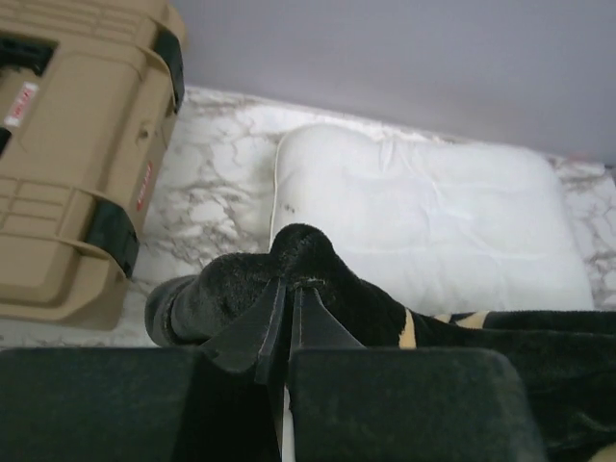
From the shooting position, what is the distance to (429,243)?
566 millimetres

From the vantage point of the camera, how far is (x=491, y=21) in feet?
1.852

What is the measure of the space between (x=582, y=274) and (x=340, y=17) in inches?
21.79

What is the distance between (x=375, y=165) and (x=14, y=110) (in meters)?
0.473

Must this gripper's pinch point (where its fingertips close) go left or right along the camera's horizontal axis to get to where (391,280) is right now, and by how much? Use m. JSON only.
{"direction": "right", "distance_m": 0.120}

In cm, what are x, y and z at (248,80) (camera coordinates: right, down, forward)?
(-11.6, -28.9, 69.9)

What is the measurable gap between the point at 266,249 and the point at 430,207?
0.270m

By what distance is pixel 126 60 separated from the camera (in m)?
0.439

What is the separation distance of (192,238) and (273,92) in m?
0.329

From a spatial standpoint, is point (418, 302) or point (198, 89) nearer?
point (418, 302)

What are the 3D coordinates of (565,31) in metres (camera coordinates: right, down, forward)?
(0.388, -0.312, 0.570)

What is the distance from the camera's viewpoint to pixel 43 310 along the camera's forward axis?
1.110 ft

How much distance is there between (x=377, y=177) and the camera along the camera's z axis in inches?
23.71

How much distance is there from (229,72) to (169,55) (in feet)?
0.702

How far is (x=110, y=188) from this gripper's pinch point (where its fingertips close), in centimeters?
33.2

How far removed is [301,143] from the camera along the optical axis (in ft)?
1.965

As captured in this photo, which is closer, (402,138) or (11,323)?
(11,323)

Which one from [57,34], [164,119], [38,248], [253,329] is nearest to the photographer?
[253,329]

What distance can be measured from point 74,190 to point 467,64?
2.023ft

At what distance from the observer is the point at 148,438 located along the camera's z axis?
1.13 inches

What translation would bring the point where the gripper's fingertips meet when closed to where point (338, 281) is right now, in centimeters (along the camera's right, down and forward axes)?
(1.8, 0.0, 0.5)

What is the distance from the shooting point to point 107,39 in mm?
443

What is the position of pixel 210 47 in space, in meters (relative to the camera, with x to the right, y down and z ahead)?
(-0.172, -0.321, 0.639)

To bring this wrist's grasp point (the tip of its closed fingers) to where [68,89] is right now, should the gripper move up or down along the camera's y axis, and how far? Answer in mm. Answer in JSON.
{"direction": "up", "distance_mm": 179}

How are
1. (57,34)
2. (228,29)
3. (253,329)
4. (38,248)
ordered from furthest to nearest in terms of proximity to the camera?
(228,29) → (57,34) → (38,248) → (253,329)

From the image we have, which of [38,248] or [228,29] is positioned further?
[228,29]

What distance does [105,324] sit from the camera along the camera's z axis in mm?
477
